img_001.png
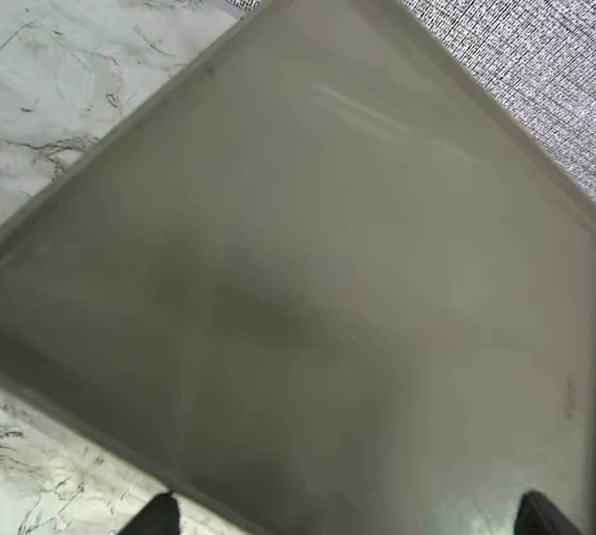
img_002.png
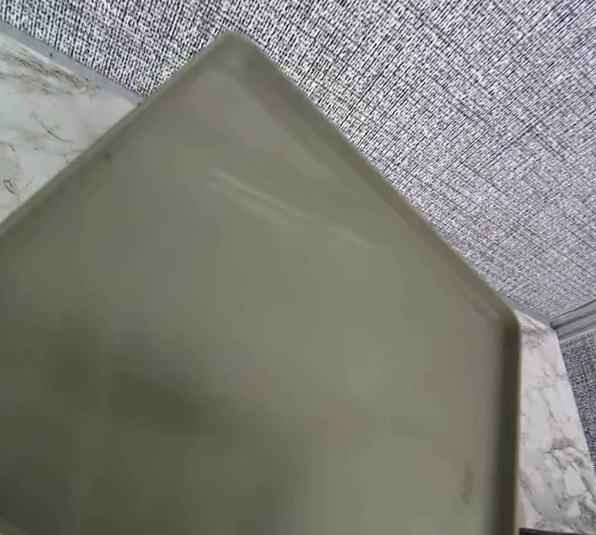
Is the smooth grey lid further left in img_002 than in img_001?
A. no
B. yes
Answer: B
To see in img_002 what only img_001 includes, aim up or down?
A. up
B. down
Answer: B
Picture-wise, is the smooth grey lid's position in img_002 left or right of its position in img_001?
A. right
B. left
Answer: B
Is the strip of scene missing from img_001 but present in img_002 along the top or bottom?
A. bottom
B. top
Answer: B
